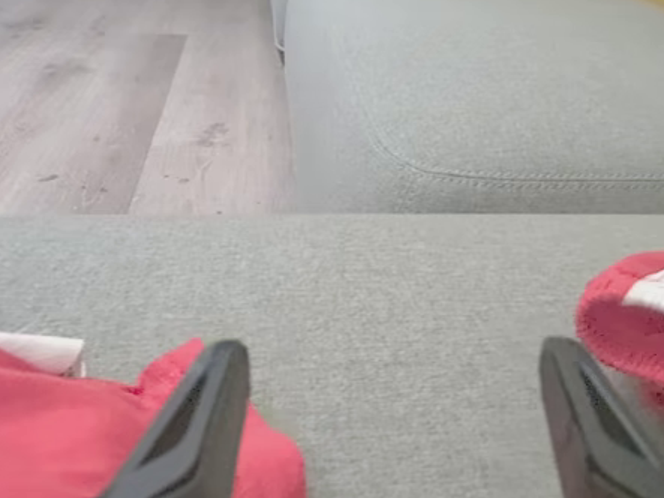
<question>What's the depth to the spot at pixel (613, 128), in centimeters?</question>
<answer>Approx. 56.3 centimetres</answer>
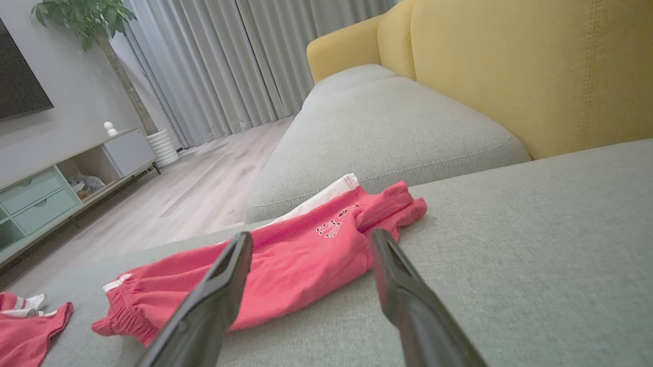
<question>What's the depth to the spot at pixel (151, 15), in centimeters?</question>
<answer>Approx. 328.8 centimetres</answer>
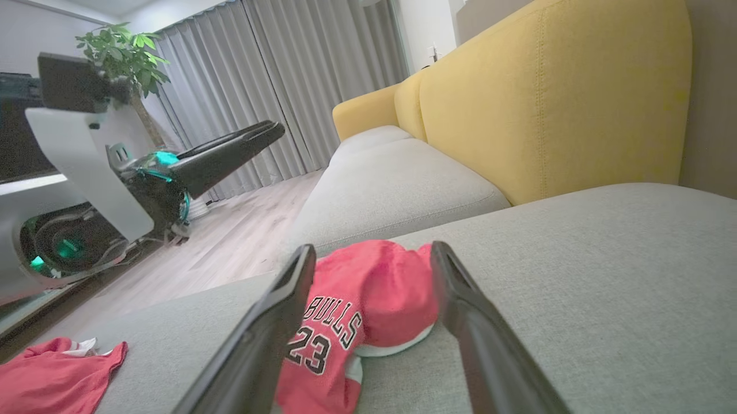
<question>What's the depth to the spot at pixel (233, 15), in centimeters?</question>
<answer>Approx. 306.0 centimetres</answer>
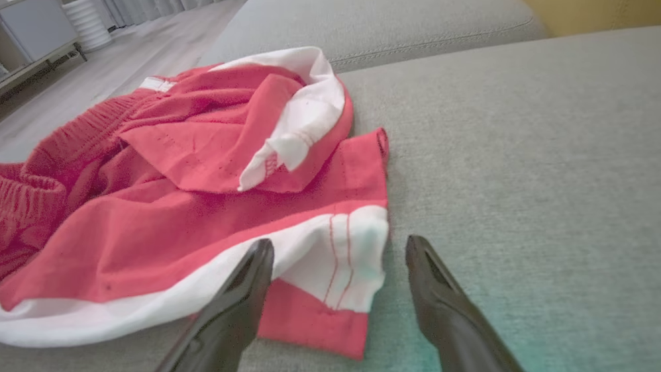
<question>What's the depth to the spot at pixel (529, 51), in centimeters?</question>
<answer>Approx. 26.6 centimetres</answer>
